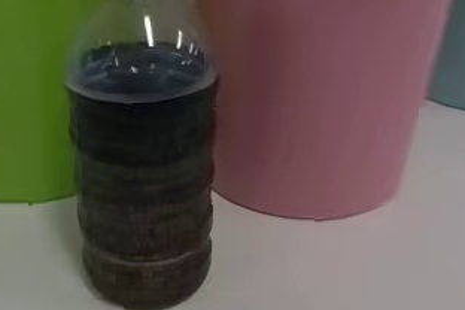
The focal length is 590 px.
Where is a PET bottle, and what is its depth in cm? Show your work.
Location: (145, 145)
Opposite edges: (70, 110), (215, 110)
Size in pixels = 215 - 70 = 145 px
Actual size ~ 6.2 cm
Distance = focal length * actual size / size in pixels = 590 * 6.2 / 145 = 25.2 cm
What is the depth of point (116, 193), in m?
0.26
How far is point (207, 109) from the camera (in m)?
0.25
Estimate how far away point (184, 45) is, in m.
0.24
